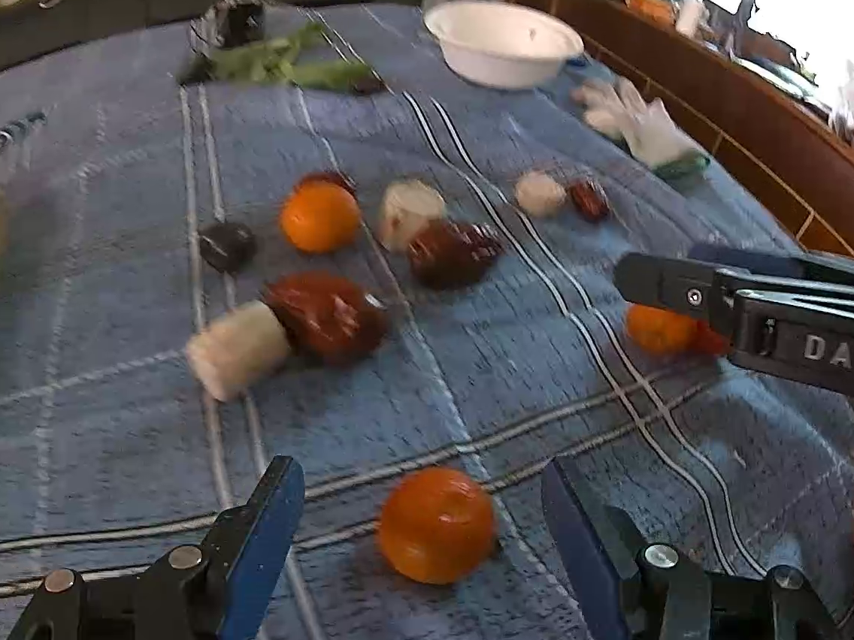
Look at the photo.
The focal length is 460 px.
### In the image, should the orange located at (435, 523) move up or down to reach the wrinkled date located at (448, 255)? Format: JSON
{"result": "up"}

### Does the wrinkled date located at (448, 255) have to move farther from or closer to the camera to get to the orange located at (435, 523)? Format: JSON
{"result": "closer"}

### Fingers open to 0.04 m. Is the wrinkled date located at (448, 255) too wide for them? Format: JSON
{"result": false}

